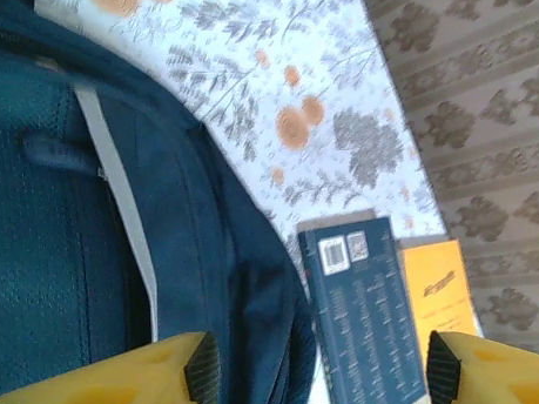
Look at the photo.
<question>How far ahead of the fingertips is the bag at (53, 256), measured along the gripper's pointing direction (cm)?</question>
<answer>9.1</answer>
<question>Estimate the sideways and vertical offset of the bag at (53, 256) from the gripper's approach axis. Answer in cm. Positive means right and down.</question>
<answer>-11.3, 3.9</answer>
